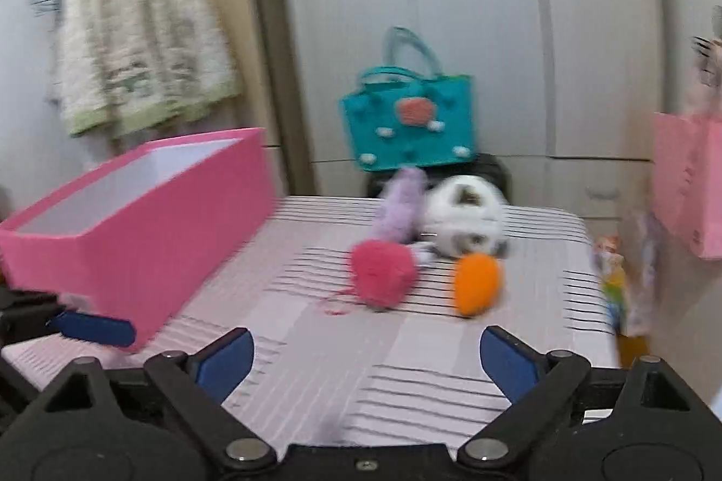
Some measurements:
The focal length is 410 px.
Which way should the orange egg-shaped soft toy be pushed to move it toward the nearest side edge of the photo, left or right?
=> Right
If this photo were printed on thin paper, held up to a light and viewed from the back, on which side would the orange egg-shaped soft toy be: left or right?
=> Left
